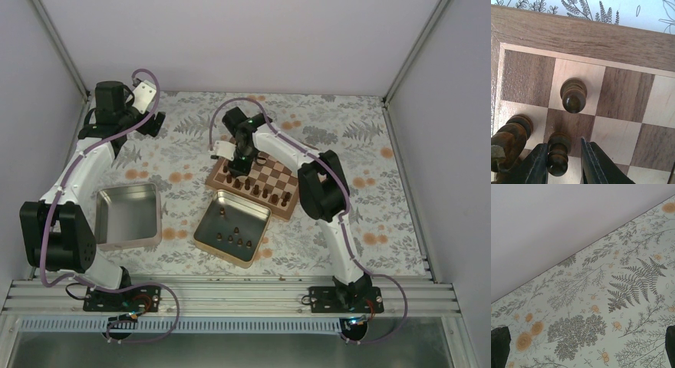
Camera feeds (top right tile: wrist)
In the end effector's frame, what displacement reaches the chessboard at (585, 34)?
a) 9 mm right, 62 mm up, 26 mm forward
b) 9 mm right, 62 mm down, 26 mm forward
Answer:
a
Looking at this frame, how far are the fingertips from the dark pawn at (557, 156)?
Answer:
11 mm
